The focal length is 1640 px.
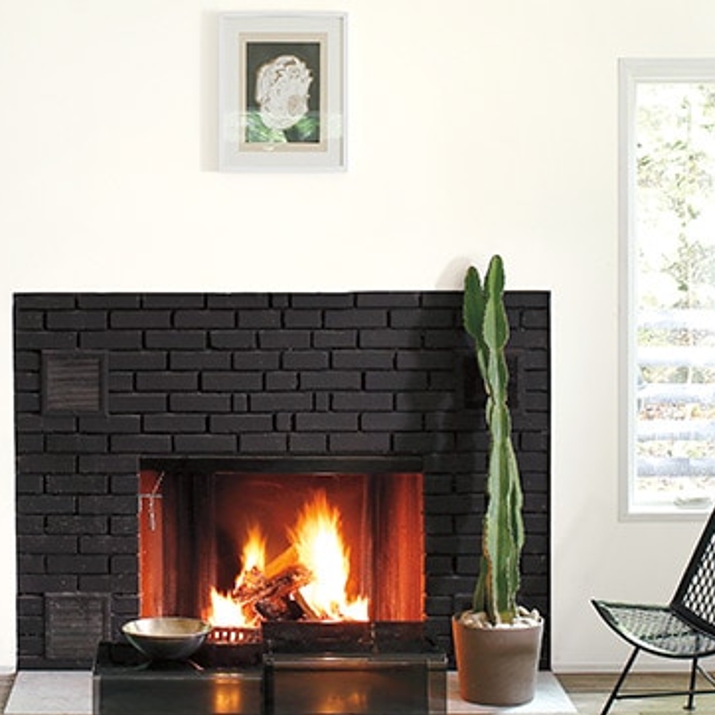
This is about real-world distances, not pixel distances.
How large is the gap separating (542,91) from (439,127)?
37 centimetres

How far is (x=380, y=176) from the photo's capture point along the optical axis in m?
5.60

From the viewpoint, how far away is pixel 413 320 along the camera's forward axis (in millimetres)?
5646

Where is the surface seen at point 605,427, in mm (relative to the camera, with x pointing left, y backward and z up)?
(-857, -5755, -241)

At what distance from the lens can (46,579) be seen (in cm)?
567

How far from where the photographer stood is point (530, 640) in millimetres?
5380

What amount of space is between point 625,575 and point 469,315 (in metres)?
1.10

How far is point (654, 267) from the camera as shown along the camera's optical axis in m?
5.82

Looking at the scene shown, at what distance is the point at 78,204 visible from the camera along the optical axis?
5.55 meters

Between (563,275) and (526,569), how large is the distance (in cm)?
103

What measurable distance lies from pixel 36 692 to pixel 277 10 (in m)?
2.42

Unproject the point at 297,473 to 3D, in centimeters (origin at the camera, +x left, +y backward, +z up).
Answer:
(21, -574, -40)

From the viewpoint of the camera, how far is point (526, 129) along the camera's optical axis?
563cm

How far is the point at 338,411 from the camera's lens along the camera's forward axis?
18.6 feet

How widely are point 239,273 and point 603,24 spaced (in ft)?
4.95

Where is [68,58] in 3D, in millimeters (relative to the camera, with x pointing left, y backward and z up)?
(985, -5506, 1020)

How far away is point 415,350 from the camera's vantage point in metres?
5.65

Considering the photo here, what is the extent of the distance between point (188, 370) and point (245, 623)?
3.06ft
